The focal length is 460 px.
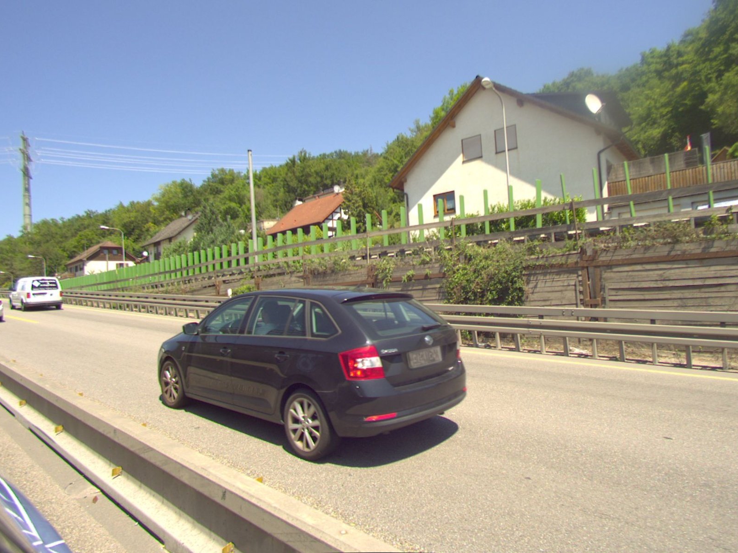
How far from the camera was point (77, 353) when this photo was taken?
10.7m

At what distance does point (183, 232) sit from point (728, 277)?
7696 cm

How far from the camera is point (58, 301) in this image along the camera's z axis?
2483 cm

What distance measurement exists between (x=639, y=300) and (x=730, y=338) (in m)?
1.99

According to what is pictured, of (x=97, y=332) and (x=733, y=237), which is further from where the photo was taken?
(x=97, y=332)

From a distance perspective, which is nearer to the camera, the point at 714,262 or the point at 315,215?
the point at 714,262

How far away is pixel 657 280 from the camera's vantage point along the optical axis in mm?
8645

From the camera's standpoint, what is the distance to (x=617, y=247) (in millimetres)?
9182

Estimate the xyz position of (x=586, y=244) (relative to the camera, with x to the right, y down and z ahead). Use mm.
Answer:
(4608, -672, 9564)

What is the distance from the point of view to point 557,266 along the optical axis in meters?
9.97

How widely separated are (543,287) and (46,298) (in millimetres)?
25182

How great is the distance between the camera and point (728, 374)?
6.82 metres

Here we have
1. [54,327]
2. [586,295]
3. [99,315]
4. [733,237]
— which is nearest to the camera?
[733,237]

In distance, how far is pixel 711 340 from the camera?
7.09m

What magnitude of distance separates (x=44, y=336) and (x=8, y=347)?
278 cm

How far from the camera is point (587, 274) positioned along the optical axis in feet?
31.5

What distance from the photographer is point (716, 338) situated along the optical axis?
7.08m

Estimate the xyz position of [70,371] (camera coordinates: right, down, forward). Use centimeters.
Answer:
(-526, 164, 831)

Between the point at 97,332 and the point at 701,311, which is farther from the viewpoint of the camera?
the point at 97,332

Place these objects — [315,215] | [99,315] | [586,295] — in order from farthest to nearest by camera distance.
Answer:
[315,215] → [99,315] → [586,295]

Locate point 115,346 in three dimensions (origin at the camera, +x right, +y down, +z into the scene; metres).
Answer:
(-6.31, 1.69, 11.70)

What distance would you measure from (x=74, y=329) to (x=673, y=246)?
18091 mm

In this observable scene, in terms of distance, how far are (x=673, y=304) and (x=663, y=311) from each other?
111cm
